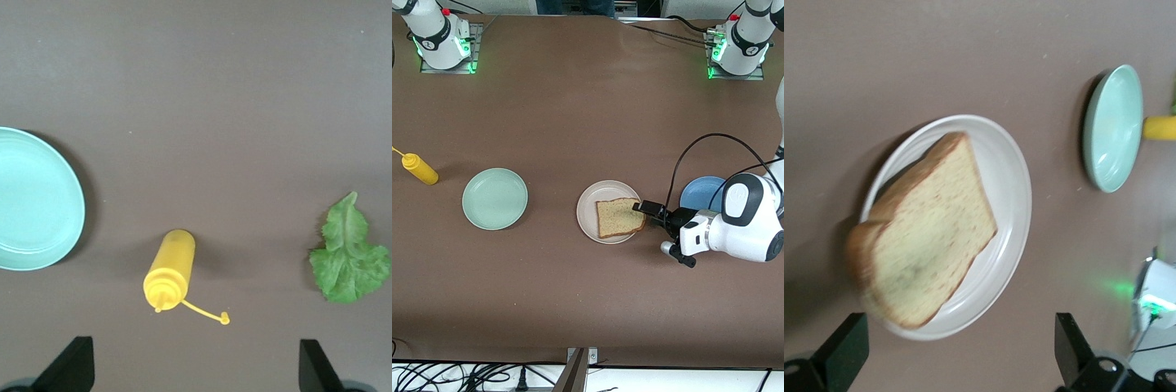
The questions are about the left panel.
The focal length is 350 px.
How far forward is the leaf at <348, 256>, measured from the fingertips along where the gripper points? In millimeters, please. No need to be exact. Digits only. Answer: 345
Which way is the leaf at <348, 256> from the fingertips, left or right, and how far? In millimeters, please. No need to be exact. Digits only. Count right as positive. Answer: 198
